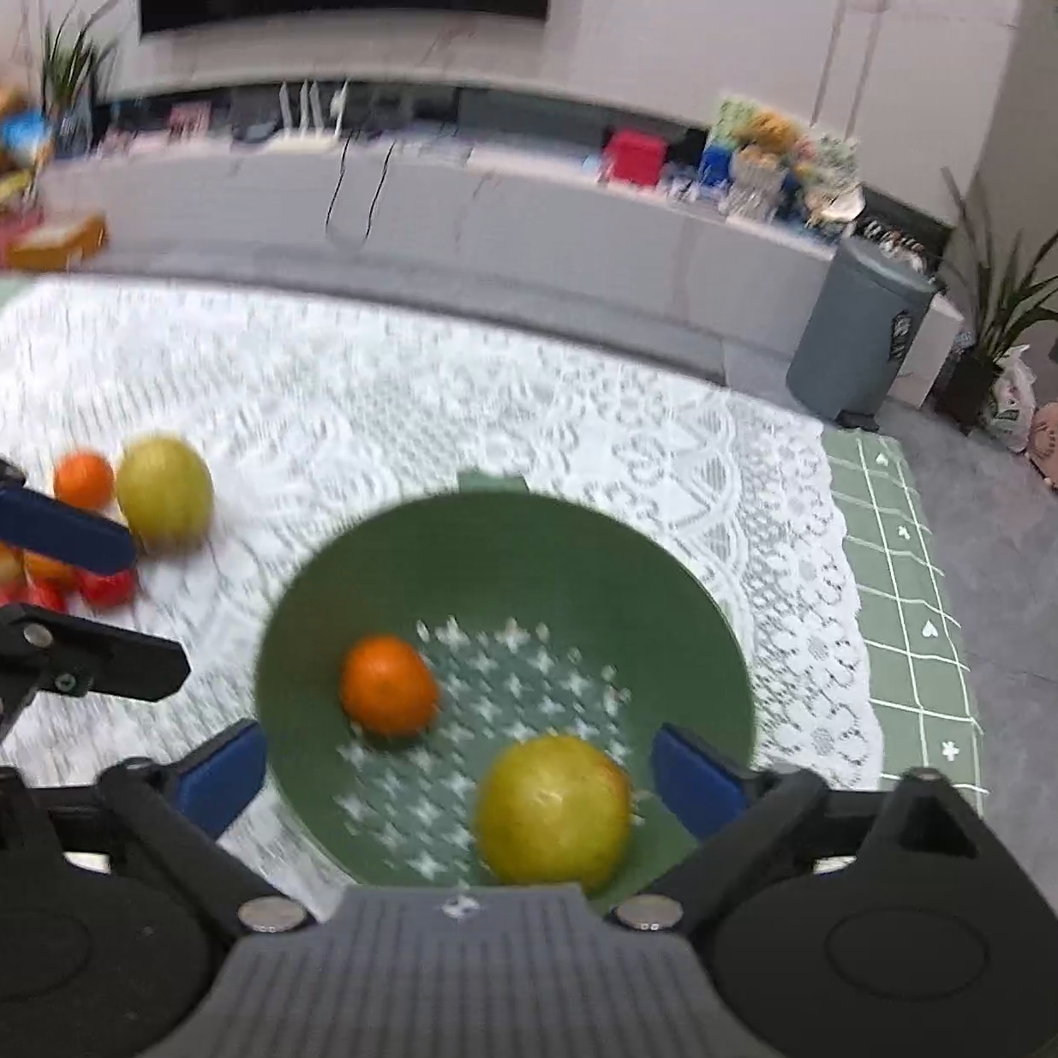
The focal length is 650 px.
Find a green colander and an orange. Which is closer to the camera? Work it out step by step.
Green colander: at (550, 620), depth ~ 33.5 cm
Orange: at (388, 694), depth ~ 27.5 cm
Compare the depths: 27.5 < 33.5
Closer: orange
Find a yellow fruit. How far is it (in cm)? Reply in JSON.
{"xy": [555, 809], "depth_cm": 22.7}
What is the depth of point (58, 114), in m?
1.428
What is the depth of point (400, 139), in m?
1.439
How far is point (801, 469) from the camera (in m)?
0.472
